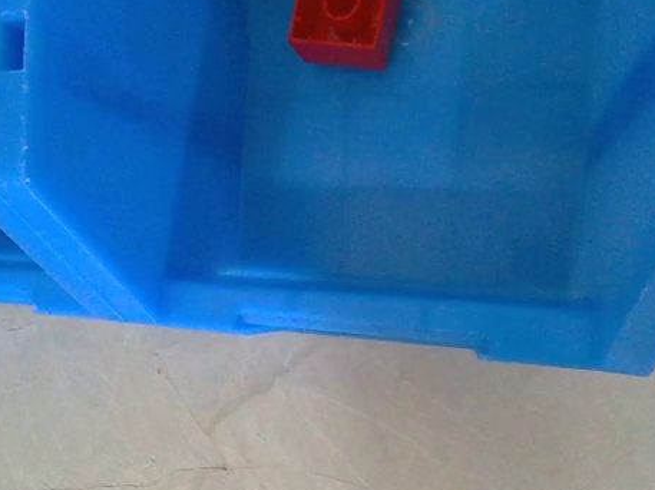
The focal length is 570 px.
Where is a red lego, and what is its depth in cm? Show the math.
Position in the image: (344, 20)
Edge pixels: (293, 18), (395, 28)
Apparent size = sqrt((395 - 293)**2 + (28 - 18)**2) = 102 px
Physical size ~ 3.6 cm
Distance = focal length * physical size / apparent size = 570 * 3.6 / 102 = 20.1 cm
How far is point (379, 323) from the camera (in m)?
0.161
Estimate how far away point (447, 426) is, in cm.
21.0
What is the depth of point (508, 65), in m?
0.195
